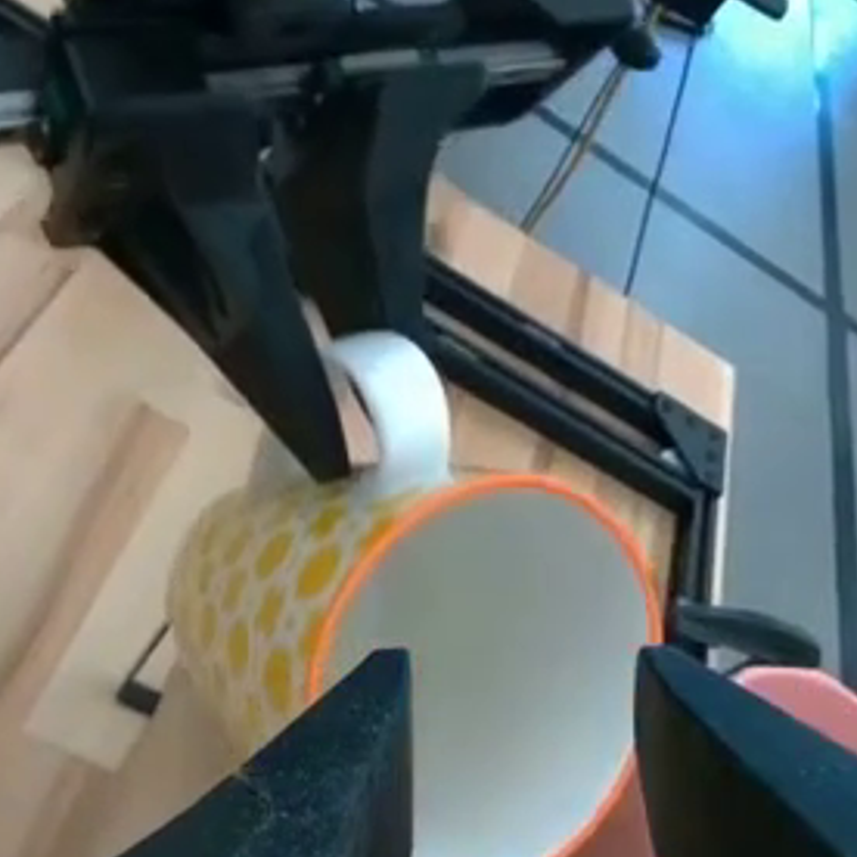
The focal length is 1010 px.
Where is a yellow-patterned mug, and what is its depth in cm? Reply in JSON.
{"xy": [479, 569], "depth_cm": 21.8}
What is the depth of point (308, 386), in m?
0.199
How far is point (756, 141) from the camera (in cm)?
273.0
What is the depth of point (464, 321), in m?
0.648
